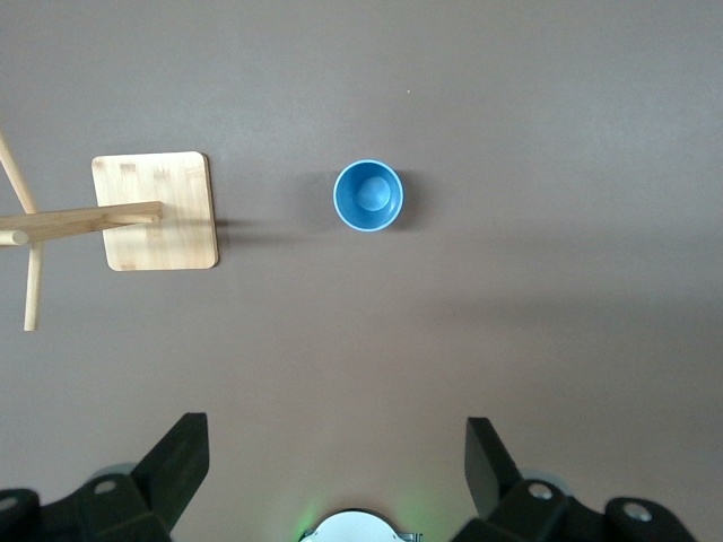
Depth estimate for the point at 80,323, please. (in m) 0.660 m
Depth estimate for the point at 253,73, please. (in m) 0.566 m
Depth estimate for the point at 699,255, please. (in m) 0.586 m
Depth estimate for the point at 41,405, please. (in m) 0.697 m
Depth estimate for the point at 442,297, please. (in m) 0.618 m
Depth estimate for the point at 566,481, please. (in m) 0.670 m
